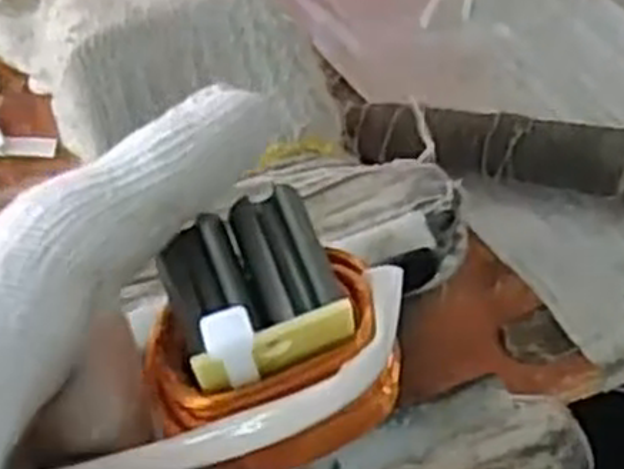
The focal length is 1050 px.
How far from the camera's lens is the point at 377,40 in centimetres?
45.4

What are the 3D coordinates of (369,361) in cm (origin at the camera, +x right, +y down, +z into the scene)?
(1.1, 2.4, 20.0)

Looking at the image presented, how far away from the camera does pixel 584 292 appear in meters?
0.400

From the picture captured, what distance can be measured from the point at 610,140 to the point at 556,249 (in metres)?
0.047

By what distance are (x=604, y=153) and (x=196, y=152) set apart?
0.242 metres

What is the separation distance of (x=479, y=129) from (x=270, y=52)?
0.389 feet

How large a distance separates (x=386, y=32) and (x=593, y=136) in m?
0.107

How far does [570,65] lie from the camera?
449mm

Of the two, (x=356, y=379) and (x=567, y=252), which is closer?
(x=356, y=379)

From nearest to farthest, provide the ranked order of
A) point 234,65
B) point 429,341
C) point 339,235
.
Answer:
1. point 339,235
2. point 234,65
3. point 429,341

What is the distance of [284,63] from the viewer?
1.024 feet

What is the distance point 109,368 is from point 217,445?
2.9 centimetres

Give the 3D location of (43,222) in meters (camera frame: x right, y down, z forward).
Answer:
(-0.047, -0.002, 0.183)

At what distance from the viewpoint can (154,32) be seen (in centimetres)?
32.0

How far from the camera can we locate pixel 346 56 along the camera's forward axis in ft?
1.484

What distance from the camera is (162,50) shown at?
1.036 feet

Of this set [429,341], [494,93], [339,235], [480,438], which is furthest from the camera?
[494,93]

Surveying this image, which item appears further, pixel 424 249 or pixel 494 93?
pixel 494 93

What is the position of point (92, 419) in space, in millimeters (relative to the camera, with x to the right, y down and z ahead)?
(-44, 37, 211)

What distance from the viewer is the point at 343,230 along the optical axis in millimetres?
269

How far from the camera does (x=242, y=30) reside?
0.319 metres

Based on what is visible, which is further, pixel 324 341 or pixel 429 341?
pixel 429 341
